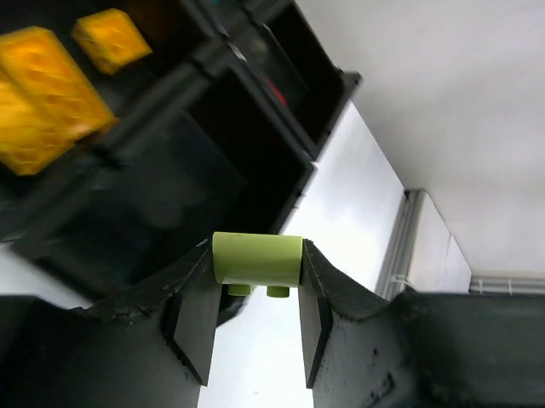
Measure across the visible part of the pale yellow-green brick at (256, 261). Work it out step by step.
Actual size ≈ 2.1 cm
Endpoints: (255, 285), (258, 234)
Size in the image = √((258 − 255)² + (285 − 234)²) = 51 px
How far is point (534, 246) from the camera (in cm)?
61.9
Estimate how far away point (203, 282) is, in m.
0.11
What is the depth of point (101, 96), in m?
0.24
